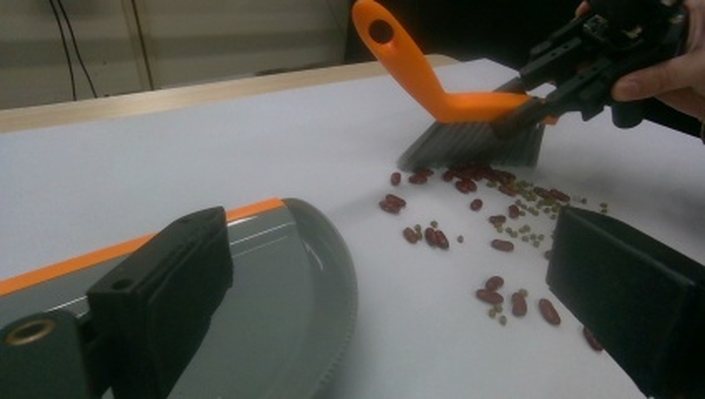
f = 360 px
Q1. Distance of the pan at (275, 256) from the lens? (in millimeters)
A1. It's roughly 221 mm from the lens.

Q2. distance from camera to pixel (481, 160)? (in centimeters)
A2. Maybe 34.2 cm.

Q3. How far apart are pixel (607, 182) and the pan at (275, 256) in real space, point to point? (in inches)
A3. About 13.1 in apart.

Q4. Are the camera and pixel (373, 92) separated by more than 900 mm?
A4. no

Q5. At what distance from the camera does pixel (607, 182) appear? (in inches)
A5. The depth is 14.0 in.

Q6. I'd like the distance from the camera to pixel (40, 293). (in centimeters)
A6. Close to 18.0 cm.

